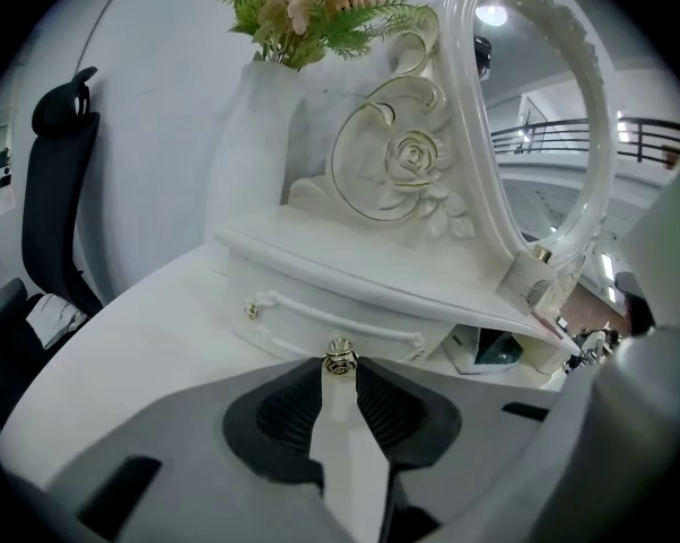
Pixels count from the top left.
Prompt: checking depth order, the white drawer at column 314, row 316 or the point at column 277, row 146 nearer the camera?
Response: white drawer at column 314, row 316

Prompt: Is the point at column 310, row 217 less than 17 inches away from where the picture was taken?
Response: yes

Prompt: In this picture, how far from the camera is the point at column 451, row 243 in inches?
Response: 8.5

Prompt: Does the point at column 367, row 385 or the point at column 395, row 165 sit farther from the camera?
Response: point at column 395, row 165

Prompt: How far back from the lens is the point at column 347, row 290 in inches?
Response: 3.6

